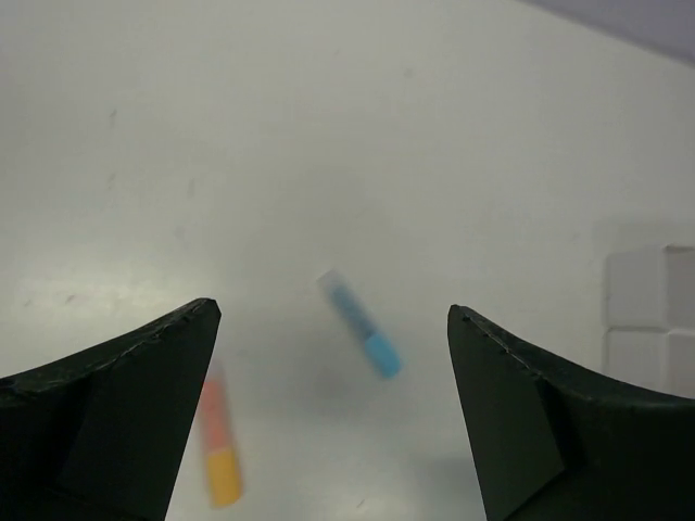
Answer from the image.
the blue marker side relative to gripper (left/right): right
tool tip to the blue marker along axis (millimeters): 111
